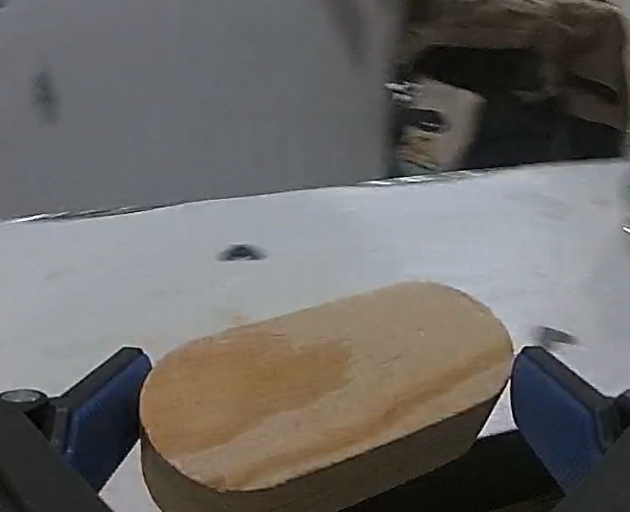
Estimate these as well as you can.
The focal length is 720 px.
What's the camera depth reading for the spot at pixel <225, 38>, in millimetres? Reply in plain English.

The depth at the spot at pixel <225, 38> is 1086 mm.

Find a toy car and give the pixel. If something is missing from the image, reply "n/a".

n/a

Distance from the oval wooden block @ <324, 390> to the spot at pixel <524, 65>, in millimetres? Reply in plain English. If something is missing from the image, reply "n/a".

The estimated distance from the oval wooden block @ <324, 390> to the spot at pixel <524, 65> is 1130 mm.

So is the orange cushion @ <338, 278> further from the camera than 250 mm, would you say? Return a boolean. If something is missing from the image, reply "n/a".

n/a

The spot at pixel <361, 76> — depth, in millimetres? Reply in plain English.

The spot at pixel <361, 76> has a depth from the camera of 1188 mm.

